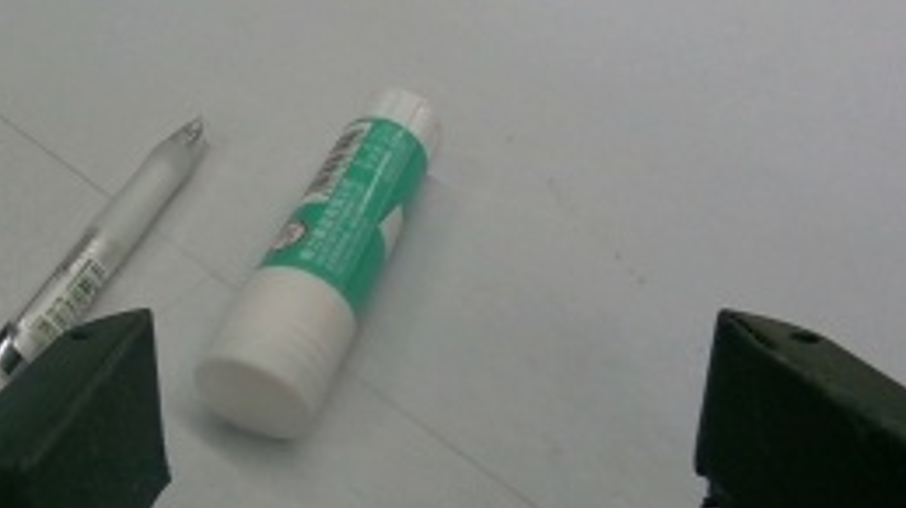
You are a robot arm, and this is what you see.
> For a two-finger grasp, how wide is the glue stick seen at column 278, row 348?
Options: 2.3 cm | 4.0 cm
2.3 cm
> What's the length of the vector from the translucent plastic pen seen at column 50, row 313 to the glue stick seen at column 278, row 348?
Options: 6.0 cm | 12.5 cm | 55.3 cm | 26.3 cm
6.0 cm
